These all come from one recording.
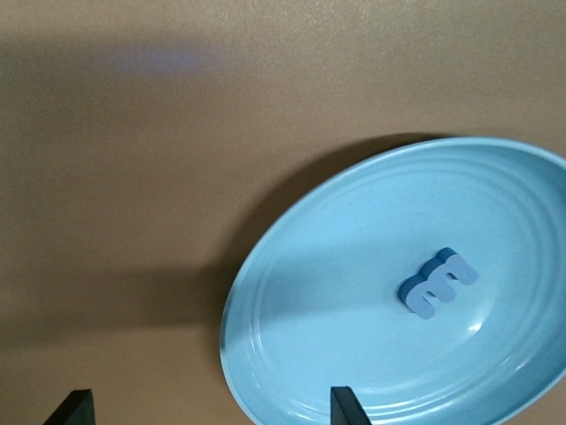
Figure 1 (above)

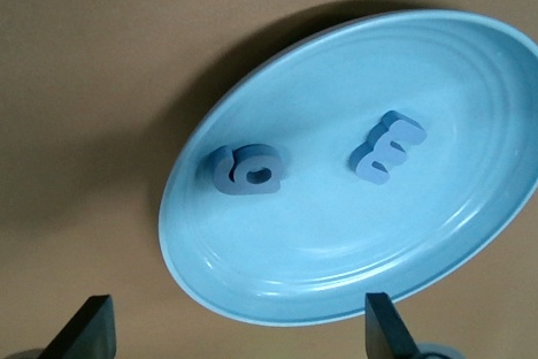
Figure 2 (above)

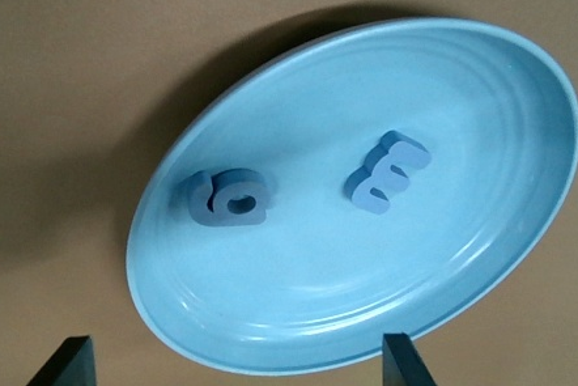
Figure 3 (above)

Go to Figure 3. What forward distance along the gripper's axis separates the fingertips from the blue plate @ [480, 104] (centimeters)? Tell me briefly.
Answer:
It's 5.4cm.
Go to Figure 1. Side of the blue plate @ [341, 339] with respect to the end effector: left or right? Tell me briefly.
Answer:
Confirmed: right.
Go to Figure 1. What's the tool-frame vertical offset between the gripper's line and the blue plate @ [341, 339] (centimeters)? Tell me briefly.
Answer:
A correction of 0.2cm up.
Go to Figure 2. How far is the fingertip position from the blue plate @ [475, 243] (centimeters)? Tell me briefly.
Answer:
Distance is 16.1cm.
